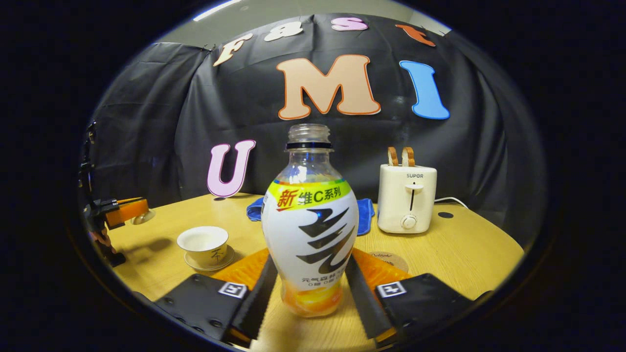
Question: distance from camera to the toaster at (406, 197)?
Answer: about 27.2 centimeters

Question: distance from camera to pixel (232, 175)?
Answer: about 73.4 centimeters

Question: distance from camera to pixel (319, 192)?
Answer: about 8.2 centimeters

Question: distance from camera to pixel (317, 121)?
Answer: about 59.3 centimeters

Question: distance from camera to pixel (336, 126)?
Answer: about 58.0 centimeters

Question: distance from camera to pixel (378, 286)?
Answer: about 6.5 centimeters

